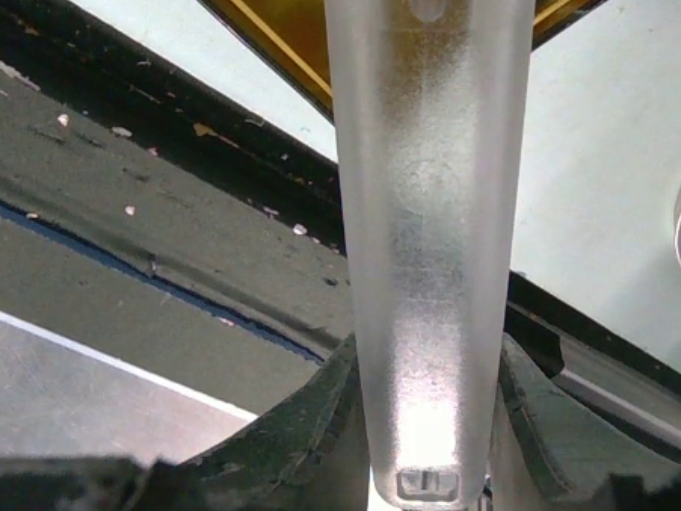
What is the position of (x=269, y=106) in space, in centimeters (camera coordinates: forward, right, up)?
(21.2, -2.2, 4.7)

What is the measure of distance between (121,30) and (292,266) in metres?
0.100

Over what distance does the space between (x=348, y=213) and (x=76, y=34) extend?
156 millimetres

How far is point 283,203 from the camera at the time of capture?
0.789 ft

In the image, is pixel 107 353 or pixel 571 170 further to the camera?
pixel 107 353

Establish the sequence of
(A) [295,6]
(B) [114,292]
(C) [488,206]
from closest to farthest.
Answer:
1. (C) [488,206]
2. (A) [295,6]
3. (B) [114,292]

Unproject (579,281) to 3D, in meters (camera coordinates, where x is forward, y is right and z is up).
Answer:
(0.243, 0.093, -0.010)

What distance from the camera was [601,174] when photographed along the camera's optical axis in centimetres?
20.8

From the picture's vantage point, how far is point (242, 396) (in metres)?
0.318

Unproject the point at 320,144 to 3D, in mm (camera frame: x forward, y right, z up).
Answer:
(220, -6, 37)

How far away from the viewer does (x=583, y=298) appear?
0.816 feet

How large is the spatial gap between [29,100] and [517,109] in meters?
0.188

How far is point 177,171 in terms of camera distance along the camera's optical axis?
0.766ft

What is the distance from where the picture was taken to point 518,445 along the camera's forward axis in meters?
0.093

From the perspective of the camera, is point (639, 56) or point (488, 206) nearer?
point (488, 206)

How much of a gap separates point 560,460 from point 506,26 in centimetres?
5.2

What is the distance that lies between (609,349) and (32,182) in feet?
0.818

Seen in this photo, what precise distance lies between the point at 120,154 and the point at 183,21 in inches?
2.22

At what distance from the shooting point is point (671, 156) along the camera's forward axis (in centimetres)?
19.9

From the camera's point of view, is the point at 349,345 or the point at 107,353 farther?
the point at 107,353

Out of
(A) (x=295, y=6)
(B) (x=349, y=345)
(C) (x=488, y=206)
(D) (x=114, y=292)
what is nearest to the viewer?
(C) (x=488, y=206)

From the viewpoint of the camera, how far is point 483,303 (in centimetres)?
9.7

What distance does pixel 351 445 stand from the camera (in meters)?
0.114
